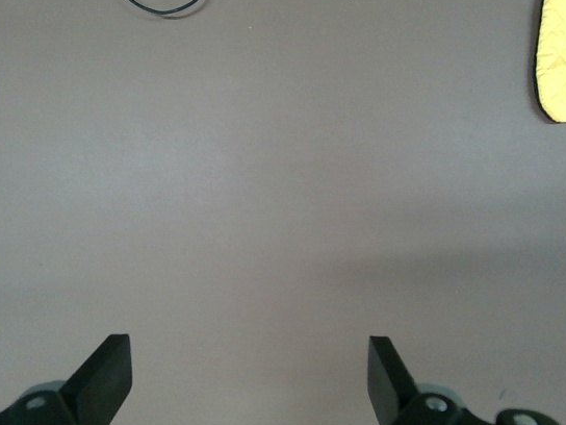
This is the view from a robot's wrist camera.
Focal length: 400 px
> depth from camera for the surface at (67,38)
Measure in centimetres. A rough figure will do. Spell it out.
Sixty centimetres.
> Give me the depth of the surface at (21,113). Measure in centimetres. A rough figure will do. Spell it out.
Sixty-one centimetres.
> How long would a straight line from the surface at (67,38) to the surface at (136,404) be in centimetres? A rough figure will do. Spell it out.
Fifty-eight centimetres.
> I need the actual distance from the surface at (21,113) to the surface at (486,239), not the on-screen one. Measure in centimetres. A rough figure will do. Spell it out.
Seventy-four centimetres.
> If you measured straight from the surface at (365,309) to the surface at (449,4) with a ruler, what would you get in centimetres? A rough figure will do. Spell it out.
Forty-seven centimetres.
> How far does the surface at (486,239) lie from the point of view of this shot in centimetres? A rough figure will do. Spell it out.
Sixty-two centimetres.
> How far is the surface at (449,4) from me, looking through this camera in centimetres? A rough figure will do. Spell it out.
Fifty-nine centimetres.
